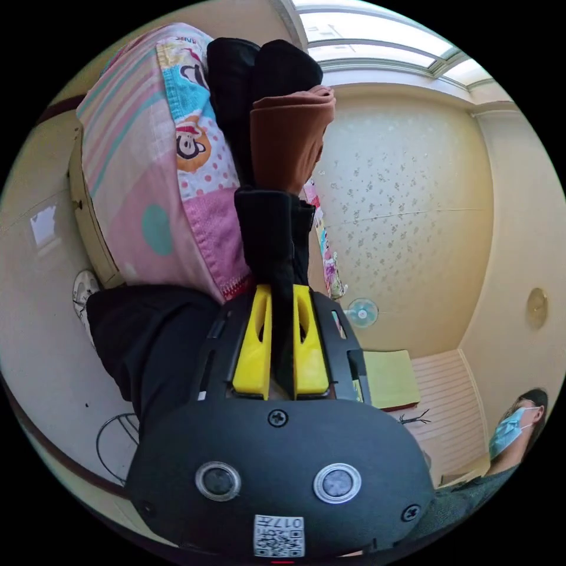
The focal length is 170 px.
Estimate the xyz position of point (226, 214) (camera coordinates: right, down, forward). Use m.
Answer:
(-0.074, -0.093, 0.188)

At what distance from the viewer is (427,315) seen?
5.824ft

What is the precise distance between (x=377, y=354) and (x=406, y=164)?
248.8 cm

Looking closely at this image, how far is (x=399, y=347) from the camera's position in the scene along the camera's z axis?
2160mm

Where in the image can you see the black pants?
(269, 247)

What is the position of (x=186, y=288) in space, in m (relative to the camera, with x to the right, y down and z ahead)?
(-0.130, -0.001, 0.198)

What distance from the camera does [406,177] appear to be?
3.743 feet

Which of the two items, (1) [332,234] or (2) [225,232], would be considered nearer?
(2) [225,232]

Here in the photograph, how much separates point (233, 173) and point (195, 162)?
0.066 m

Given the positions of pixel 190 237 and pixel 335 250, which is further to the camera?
pixel 335 250

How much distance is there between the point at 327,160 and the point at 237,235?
5.435 ft

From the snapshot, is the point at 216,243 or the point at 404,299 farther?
the point at 404,299

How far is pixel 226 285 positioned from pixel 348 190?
1.673 m

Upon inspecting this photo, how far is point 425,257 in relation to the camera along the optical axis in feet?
4.795

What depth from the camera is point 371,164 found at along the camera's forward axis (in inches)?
46.83

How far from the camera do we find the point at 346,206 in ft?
4.822

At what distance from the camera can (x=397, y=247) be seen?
1.523m

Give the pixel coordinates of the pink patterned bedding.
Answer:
(153, 176)

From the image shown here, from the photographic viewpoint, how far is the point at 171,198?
5.49 inches
